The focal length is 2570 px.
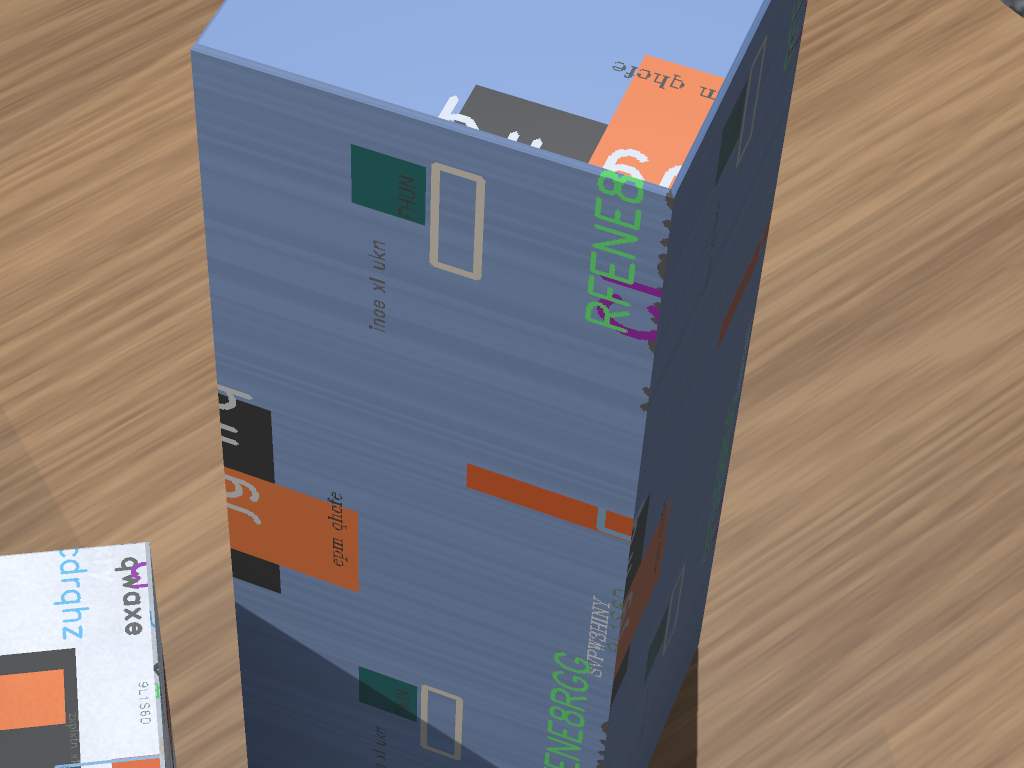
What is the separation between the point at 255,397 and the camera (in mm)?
420

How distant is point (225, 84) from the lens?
36.6 centimetres

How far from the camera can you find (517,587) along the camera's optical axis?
432 millimetres

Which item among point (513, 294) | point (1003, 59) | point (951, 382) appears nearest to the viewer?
point (513, 294)

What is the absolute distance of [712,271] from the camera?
0.403 meters

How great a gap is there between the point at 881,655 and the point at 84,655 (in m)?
0.185

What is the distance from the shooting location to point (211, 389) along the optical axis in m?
0.593

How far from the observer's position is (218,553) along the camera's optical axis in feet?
1.848

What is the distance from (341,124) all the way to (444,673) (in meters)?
0.132

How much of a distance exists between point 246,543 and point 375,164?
0.357 ft

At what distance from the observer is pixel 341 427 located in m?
0.417

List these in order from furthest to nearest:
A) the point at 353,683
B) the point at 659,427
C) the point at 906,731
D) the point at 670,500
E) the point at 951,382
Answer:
the point at 951,382 → the point at 906,731 → the point at 353,683 → the point at 670,500 → the point at 659,427

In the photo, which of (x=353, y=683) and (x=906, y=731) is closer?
(x=353, y=683)

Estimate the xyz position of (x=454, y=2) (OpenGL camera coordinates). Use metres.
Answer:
(-0.008, 0.055, -0.371)

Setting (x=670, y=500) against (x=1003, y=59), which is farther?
(x=1003, y=59)

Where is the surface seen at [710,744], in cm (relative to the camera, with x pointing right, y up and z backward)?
(4.2, -7.5, -53.7)

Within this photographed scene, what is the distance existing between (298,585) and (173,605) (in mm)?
104

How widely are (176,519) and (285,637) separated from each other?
0.339ft

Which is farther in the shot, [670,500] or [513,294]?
[670,500]

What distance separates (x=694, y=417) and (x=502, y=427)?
47mm

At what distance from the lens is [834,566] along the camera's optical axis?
0.567 m

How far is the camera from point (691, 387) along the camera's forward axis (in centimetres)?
42.1

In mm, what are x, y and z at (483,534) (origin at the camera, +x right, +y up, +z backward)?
(-5, -25, -424)
